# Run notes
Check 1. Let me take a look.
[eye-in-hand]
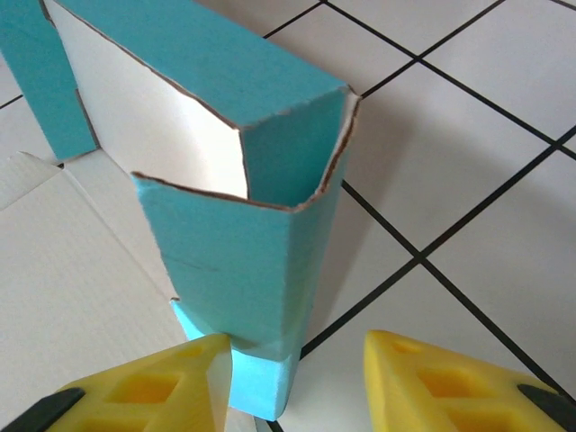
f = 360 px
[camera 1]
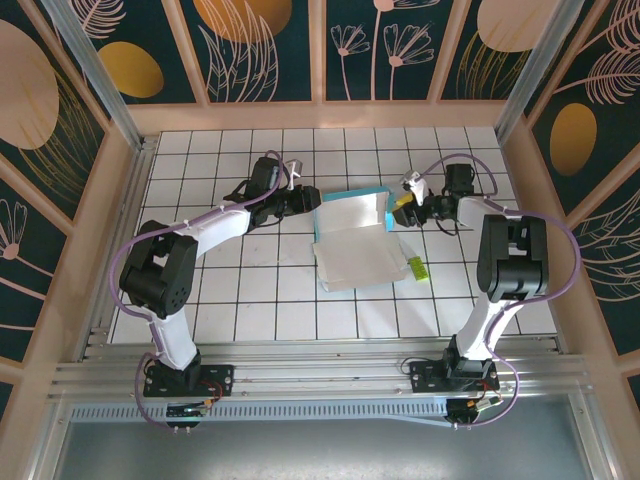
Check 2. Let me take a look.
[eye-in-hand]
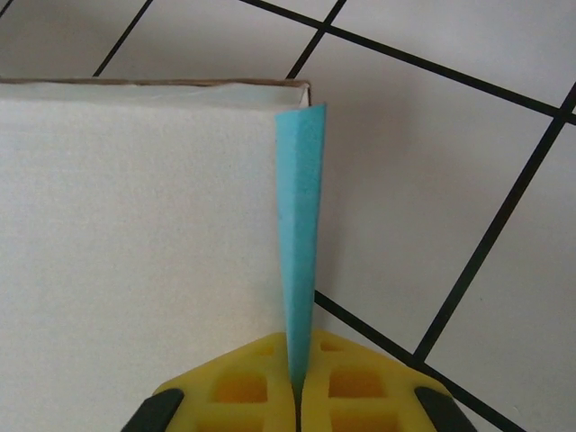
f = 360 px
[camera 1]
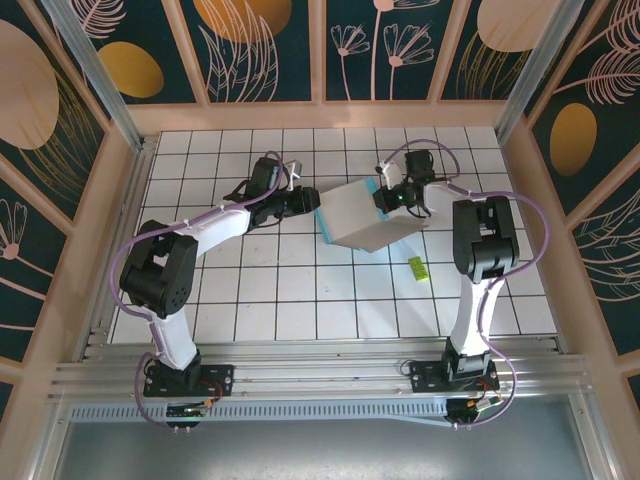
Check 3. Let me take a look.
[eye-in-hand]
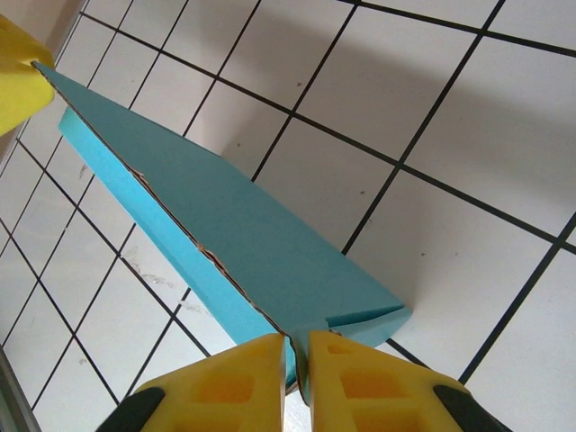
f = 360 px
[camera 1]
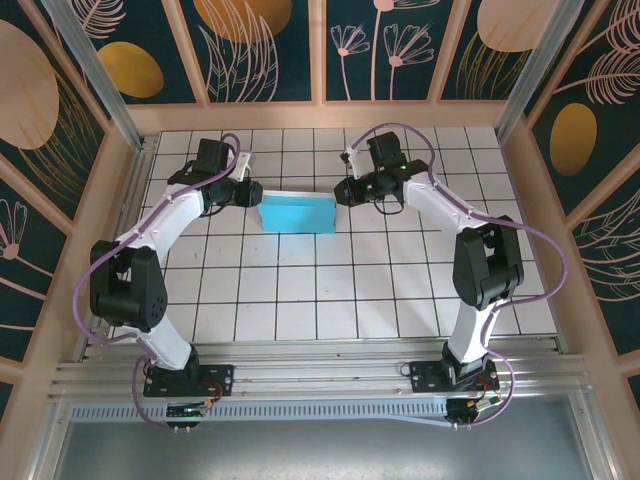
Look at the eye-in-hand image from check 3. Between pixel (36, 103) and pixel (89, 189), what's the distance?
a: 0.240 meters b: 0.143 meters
a
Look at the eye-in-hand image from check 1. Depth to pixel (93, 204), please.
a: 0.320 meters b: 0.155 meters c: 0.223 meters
c
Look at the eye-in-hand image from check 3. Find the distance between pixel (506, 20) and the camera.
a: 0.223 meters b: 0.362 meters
a
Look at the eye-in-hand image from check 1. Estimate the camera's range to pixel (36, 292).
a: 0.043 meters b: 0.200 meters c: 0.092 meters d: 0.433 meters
b
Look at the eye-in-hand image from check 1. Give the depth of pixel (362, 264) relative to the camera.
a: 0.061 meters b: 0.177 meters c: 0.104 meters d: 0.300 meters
b
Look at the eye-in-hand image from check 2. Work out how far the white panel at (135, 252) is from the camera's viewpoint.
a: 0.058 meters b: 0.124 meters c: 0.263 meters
b
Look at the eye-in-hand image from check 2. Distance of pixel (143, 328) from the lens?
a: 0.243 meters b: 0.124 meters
b
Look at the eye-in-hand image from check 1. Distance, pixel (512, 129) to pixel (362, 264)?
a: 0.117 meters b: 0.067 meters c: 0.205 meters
a
